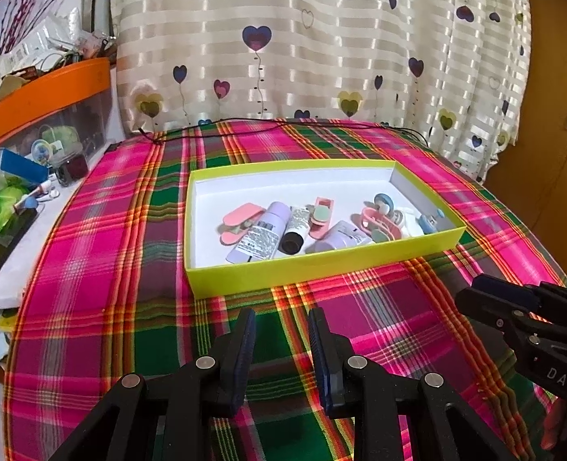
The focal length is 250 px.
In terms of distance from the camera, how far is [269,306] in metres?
0.187

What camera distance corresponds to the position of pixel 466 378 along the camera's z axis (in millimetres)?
135

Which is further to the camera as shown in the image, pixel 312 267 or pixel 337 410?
pixel 312 267

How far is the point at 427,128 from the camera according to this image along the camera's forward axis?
69.1 cm

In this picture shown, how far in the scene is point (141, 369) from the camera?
0.137 m

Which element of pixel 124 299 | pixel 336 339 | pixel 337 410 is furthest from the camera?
pixel 124 299

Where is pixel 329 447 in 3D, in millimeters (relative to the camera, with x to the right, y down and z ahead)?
(28, 129, 108)

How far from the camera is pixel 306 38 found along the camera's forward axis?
1.569ft

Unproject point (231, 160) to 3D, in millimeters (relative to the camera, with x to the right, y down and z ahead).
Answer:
(-80, -109, 377)

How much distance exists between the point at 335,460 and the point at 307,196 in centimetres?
26.7

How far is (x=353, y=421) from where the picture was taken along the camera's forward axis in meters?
0.121

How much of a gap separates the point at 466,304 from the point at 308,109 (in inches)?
23.91

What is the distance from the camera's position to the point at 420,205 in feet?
0.998

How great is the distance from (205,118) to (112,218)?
1.355ft

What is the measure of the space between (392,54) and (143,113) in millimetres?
695

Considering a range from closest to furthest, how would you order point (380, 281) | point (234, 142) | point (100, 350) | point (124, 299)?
point (100, 350) → point (124, 299) → point (380, 281) → point (234, 142)

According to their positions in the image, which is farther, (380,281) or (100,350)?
(380,281)

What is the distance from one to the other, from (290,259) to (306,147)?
315 millimetres

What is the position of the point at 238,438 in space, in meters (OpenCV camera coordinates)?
(-0.027, 0.123, 0.110)

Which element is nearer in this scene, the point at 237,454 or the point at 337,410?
the point at 337,410

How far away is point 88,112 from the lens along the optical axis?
380 millimetres

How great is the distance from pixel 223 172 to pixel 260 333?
19.2 centimetres

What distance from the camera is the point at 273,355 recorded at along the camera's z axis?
157 millimetres
